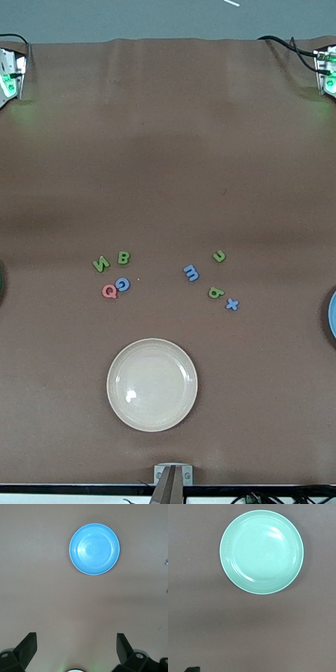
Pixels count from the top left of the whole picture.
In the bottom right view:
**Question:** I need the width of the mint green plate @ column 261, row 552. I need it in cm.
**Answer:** 19.8 centimeters

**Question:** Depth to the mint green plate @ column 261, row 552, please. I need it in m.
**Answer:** 0.584 meters

